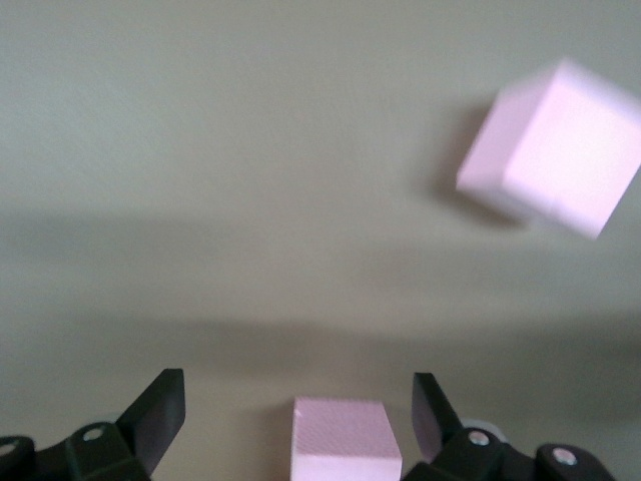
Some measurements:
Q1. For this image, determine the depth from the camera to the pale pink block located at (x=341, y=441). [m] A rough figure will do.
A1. Seen from the camera, the pale pink block located at (x=341, y=441) lies at a depth of 0.21 m.

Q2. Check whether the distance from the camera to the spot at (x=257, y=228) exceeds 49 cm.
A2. No

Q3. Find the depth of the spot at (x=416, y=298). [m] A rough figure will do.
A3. From the viewpoint of this photo, the spot at (x=416, y=298) is 0.25 m away.

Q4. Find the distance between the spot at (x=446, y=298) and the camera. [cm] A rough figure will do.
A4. The depth of the spot at (x=446, y=298) is 25 cm.

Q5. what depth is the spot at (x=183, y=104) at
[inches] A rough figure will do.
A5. In camera coordinates, the spot at (x=183, y=104) has a depth of 9 in.

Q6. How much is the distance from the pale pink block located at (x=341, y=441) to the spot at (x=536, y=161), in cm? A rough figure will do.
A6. From the pale pink block located at (x=341, y=441) to the spot at (x=536, y=161) it is 18 cm.

